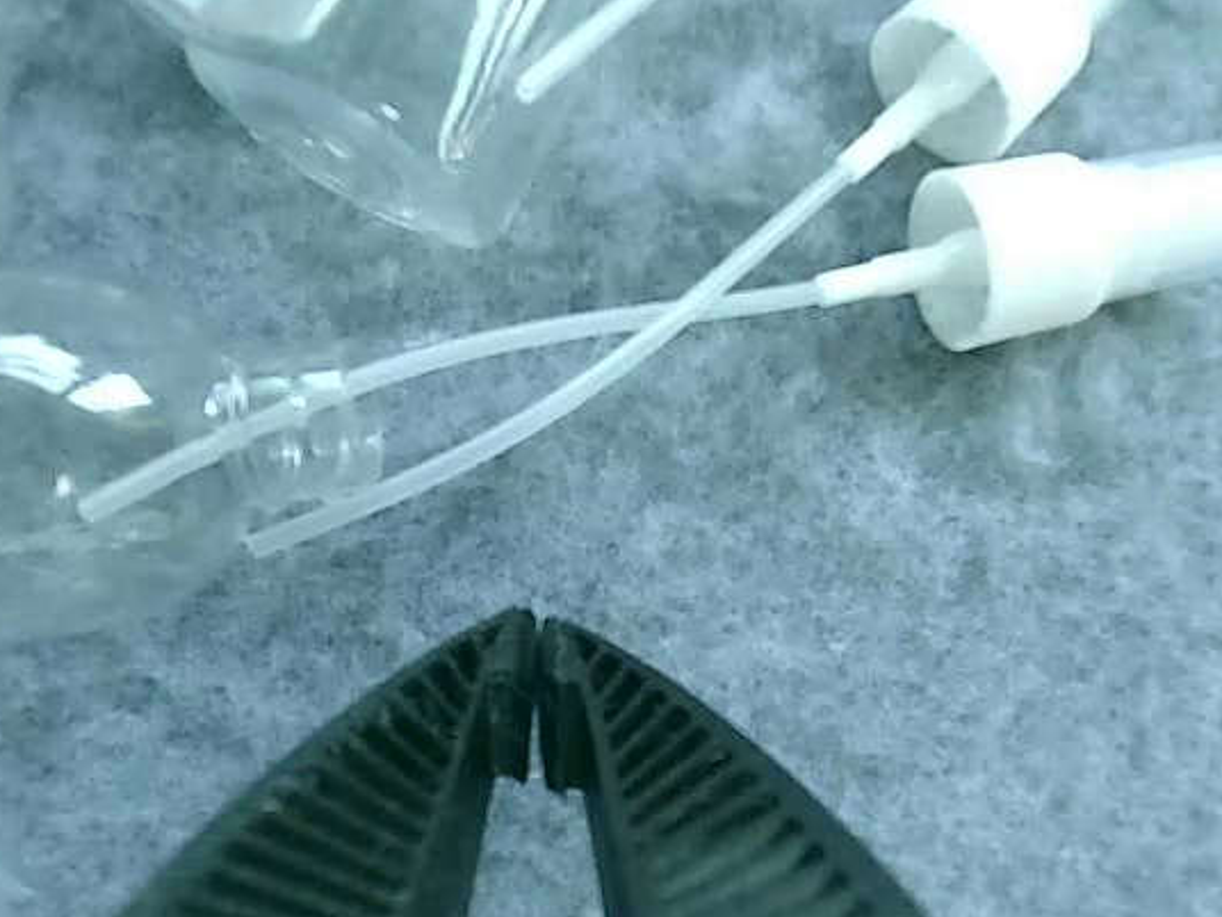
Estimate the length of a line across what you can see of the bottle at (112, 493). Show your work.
Real span ≈ 4.6 cm
Edge pixels: (90, 285), (126, 616)
Apparent span = √((126 − 90)² + (616 − 285)²) = 333 px
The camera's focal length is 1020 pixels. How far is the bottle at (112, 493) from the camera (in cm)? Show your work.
Depth = focal length × real span / apparent span = 1020 × 4.6 / 333 = 14.1 cm
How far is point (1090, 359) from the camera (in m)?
0.142
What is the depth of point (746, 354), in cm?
14.2
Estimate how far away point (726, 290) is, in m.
0.142
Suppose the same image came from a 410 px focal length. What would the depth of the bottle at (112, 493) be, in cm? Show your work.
Depth = focal length × real span / apparent span = 410 × 4.6 / 333 = 5.7 cm
